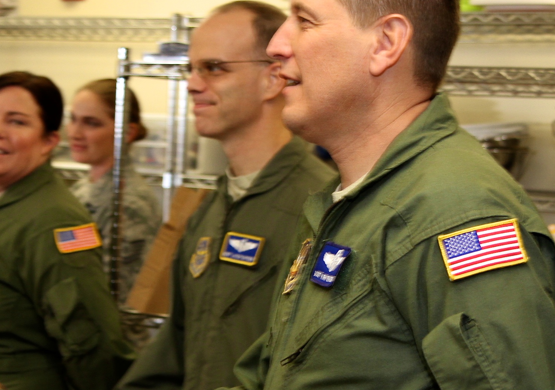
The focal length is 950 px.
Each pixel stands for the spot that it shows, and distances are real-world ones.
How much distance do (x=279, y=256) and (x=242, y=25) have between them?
2.55ft

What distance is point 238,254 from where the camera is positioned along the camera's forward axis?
246 centimetres

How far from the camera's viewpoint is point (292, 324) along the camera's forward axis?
1.58m

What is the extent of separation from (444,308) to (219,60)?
154 centimetres

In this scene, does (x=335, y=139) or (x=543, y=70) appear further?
(x=543, y=70)

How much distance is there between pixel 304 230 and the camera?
5.91 ft

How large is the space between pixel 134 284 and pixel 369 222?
2054 millimetres

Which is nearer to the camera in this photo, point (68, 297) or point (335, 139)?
point (335, 139)

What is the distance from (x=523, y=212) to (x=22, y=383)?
1.84m

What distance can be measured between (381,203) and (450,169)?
126 millimetres

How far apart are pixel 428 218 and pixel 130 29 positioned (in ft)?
11.2

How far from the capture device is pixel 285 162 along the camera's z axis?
8.40 feet

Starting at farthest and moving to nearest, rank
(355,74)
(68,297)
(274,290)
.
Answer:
(68,297) → (274,290) → (355,74)

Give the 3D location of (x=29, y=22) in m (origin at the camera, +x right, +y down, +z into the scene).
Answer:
(-1.14, -0.80, 4.46)

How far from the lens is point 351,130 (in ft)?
5.74

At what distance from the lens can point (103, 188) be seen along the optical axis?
4.10 meters

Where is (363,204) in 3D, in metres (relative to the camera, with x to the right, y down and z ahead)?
(0.14, 0.02, 1.59)

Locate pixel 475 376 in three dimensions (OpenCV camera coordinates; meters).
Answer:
(0.28, 0.26, 1.35)

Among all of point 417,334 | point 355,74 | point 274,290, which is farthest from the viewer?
point 274,290

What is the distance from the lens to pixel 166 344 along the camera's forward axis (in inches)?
102

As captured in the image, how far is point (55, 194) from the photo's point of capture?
10.1 ft

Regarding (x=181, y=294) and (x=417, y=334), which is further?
(x=181, y=294)

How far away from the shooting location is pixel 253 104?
2756 mm
